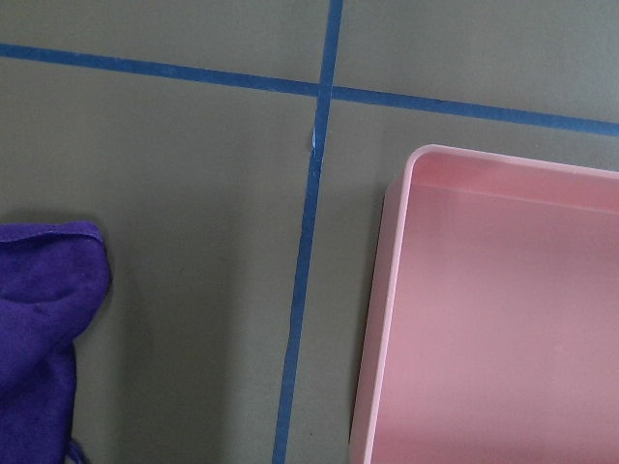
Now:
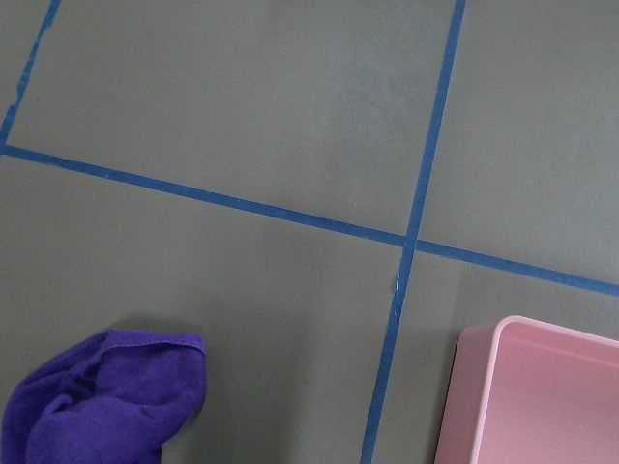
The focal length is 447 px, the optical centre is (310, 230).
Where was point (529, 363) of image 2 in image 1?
[463, 211]
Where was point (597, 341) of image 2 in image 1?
[523, 164]
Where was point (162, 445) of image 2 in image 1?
[73, 342]
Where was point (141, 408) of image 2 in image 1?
[33, 306]
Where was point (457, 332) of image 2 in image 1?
[383, 187]
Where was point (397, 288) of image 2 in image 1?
[314, 145]
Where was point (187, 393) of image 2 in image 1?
[85, 286]
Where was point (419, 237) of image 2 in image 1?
[334, 83]
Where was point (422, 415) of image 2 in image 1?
[350, 278]
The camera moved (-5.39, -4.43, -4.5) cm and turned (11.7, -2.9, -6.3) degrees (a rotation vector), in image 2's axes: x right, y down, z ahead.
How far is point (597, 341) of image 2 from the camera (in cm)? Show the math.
Same point in image 1: (523, 164)
Lens distortion: small
Without the rotation = (523, 164) rotated by (-11.7, 2.9, 6.3) degrees = (552, 281)
Shift in y = 281 − 341 = -60 px
Pixels from centre = 281 − 230 = 51 px
Depth = (focal length × move down − pixels from centre × move ahead) / shift = (447 × (-4.43) − 51 × (-4.5)) / (-60) = (-1980.21 − (-229.5)) / (-60) = -1750.71 / (-60) = 29.2 cm
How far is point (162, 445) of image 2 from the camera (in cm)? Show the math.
Same point in image 1: (73, 342)
Lens distortion: small
Without the rotation = (73, 342) rotated by (-11.7, 2.9, 6.3) degrees = (70, 413)
Shift in x = 70 − 162 = -92 px
Pixels from centre = 70 − 310 = -240 px
Depth = (focal length × move right − pixels from centre × move ahead) / shift = (447 × (-5.39) − (-240) × (-4.5)) / (-92) = (-2409.33 − 1080) / (-92) = -3489.33 / (-92) = 37.9 cm
